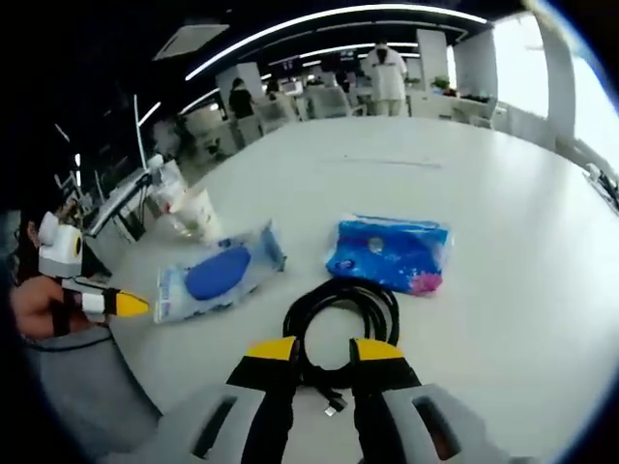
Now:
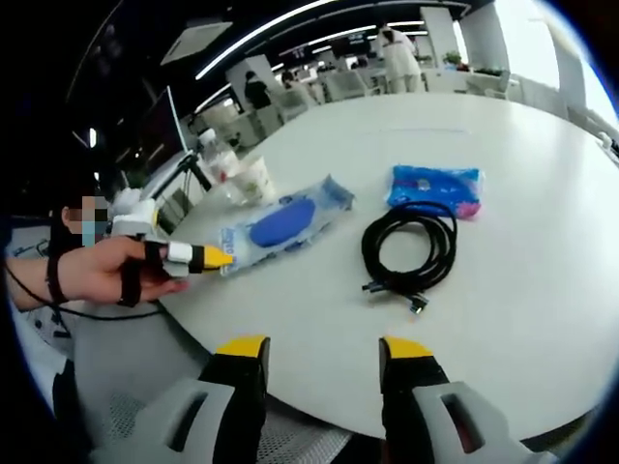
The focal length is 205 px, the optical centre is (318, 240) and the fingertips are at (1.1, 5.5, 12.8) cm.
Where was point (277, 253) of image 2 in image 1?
[205, 312]
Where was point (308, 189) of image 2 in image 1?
[247, 234]
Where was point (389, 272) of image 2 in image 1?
[310, 365]
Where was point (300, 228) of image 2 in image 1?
[231, 284]
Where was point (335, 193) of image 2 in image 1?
[269, 248]
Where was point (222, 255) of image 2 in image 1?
[142, 306]
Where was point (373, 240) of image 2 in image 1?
[300, 318]
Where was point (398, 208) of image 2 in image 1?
[335, 280]
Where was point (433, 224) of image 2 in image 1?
[374, 307]
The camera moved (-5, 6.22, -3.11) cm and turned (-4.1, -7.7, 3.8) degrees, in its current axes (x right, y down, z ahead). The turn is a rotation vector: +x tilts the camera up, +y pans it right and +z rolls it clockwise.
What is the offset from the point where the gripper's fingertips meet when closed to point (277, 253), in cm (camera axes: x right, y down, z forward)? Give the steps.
Same point in image 1: (205, 312)
Lens distortion: too large to triangulate
Depth by eye ~ 27.6 cm
Right of the camera = (x - centre x) * depth / focal length = (277 - 318) * 27.6 / 205 = -5.5 cm
Down from the camera = (y - centre y) * depth / focal length = (253 - 240) * 27.6 / 205 = 1.8 cm
Offset = (right, down, depth) - fingertips = (-5.5, 1.8, 27.6) - (1.1, 5.5, 12.8) = (-6.6, -3.7, 14.8) cm
Between the fingers? no
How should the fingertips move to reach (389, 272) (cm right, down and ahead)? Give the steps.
Same point in image 1: (310, 365)
Lens distortion: too large to triangulate
Depth by eye ~ 18.6 cm
Right of the camera ~ 6.8 cm
Down from the camera ~ 3.0 cm
Offset = (right, down, depth) - fingertips = (6.8, 3.0, 18.6) - (1.1, 5.5, 12.8) = (5.7, -2.5, 5.8) cm
Between the fingers? no
